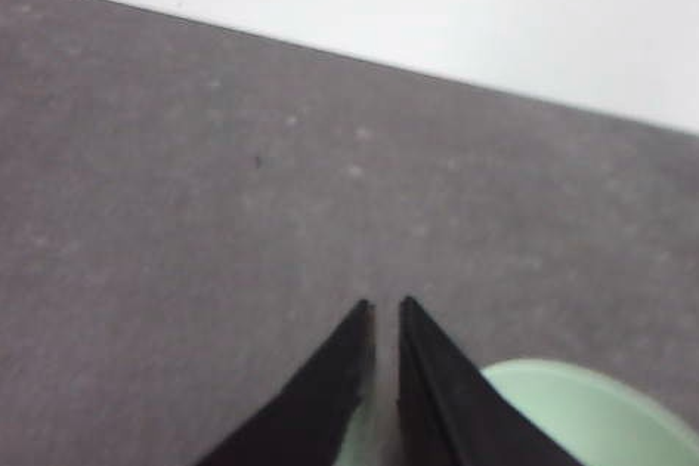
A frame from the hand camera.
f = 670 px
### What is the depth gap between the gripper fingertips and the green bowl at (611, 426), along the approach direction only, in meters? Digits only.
0.143

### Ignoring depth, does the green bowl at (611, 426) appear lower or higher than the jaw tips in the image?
lower

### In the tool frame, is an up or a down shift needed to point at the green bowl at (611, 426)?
down

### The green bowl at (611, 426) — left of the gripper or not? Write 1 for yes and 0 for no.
0

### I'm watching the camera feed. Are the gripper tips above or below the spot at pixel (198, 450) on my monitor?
above

